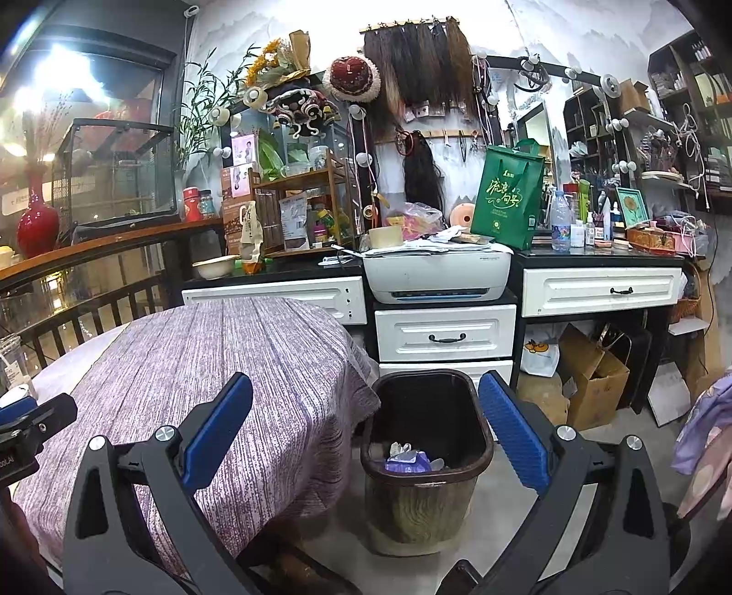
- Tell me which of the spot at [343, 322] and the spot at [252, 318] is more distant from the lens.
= spot at [343, 322]
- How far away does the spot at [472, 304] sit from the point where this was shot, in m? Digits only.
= 0.766
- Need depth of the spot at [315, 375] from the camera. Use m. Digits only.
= 0.321
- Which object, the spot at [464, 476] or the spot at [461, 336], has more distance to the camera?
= spot at [461, 336]
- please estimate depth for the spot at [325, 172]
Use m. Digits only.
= 0.899
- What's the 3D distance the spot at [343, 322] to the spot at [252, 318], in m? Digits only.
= 0.338
